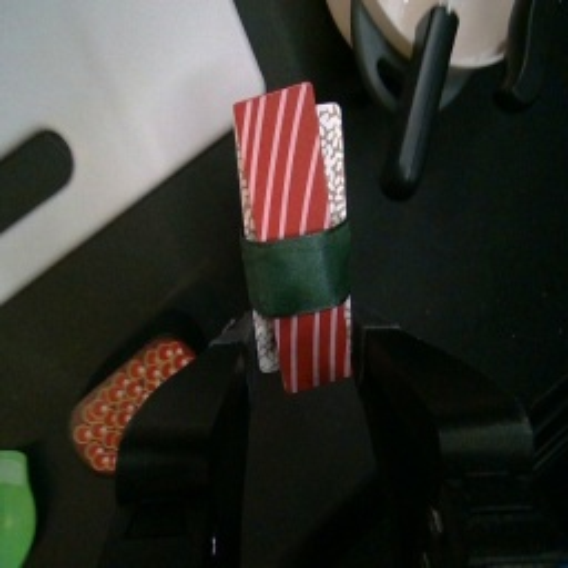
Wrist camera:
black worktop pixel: <134, 289>
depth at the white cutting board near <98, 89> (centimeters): 18.0
